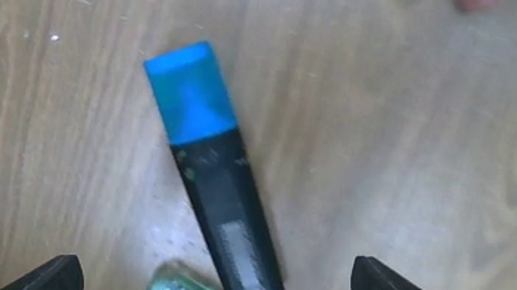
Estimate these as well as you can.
Depth of the black marker near (195, 106) from the viewer?
Answer: 208 mm
teleop check: sideways distance from claw to the black marker near (195, 106)?
Answer: 10 mm left
